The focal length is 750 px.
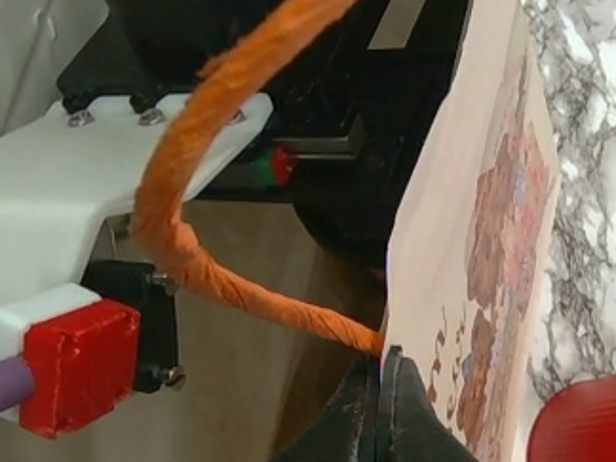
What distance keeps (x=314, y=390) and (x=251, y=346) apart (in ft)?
0.129

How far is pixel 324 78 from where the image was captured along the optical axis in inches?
6.55

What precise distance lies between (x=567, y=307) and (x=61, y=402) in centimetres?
39.2

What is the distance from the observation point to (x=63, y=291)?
0.135 metres

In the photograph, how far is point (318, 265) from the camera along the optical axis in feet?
1.304

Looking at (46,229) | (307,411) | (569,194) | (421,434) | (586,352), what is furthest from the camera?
(569,194)

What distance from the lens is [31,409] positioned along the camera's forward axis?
12.7 centimetres

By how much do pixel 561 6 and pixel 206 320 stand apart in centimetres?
35.3

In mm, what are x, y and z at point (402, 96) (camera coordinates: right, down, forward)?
(22, -31, 174)

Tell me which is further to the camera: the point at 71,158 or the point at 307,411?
the point at 307,411

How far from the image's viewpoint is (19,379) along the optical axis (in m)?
0.123

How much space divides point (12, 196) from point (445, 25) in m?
0.112

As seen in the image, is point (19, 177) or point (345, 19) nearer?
point (19, 177)

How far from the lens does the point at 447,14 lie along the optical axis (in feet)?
0.653

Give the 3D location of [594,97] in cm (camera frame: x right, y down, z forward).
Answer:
(20.5, -9.6, 51.9)

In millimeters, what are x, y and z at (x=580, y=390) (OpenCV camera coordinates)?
(158, 92, 411)

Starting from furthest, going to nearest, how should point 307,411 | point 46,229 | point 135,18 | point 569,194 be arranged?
1. point 569,194
2. point 307,411
3. point 135,18
4. point 46,229

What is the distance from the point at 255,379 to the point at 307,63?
242 millimetres

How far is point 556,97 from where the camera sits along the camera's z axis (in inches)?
20.12

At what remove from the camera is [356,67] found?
0.177 m

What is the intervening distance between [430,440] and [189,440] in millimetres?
291

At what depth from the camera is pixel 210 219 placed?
1.294 ft
